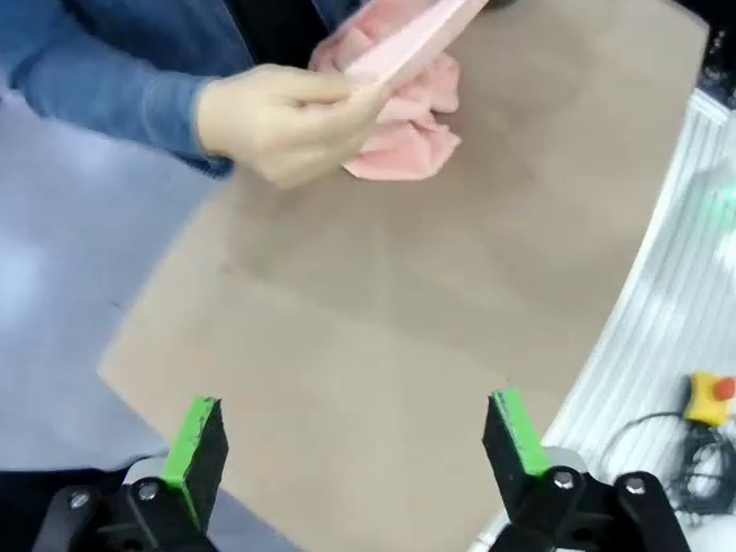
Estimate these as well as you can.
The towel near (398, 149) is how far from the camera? about 66 centimeters
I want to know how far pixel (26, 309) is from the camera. about 172 centimeters
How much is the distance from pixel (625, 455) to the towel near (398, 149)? about 61 centimeters
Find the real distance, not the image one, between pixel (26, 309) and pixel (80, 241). about 42 centimeters
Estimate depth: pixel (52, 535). about 8 centimeters
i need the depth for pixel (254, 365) about 63 centimeters
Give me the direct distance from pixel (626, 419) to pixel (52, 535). about 80 centimeters
